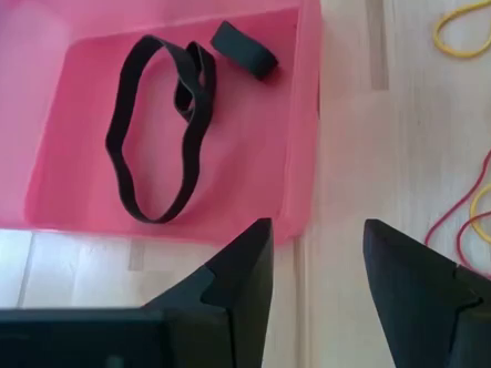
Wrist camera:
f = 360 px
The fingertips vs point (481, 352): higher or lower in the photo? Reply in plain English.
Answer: The fingertips are higher in the photo.
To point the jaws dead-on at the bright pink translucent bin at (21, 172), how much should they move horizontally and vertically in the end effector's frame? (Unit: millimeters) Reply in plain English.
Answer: The sideways and vertical offset from the gripper's axis to the bright pink translucent bin at (21, 172) is 222 mm to the left and 41 mm down.
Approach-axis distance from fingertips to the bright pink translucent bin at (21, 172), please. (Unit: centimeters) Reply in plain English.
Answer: The approach depth from the fingertips to the bright pink translucent bin at (21, 172) is about 16.8 cm.
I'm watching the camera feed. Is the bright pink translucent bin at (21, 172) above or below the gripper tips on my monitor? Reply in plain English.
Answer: In the camera image, the bright pink translucent bin at (21, 172) is above the gripper tips.
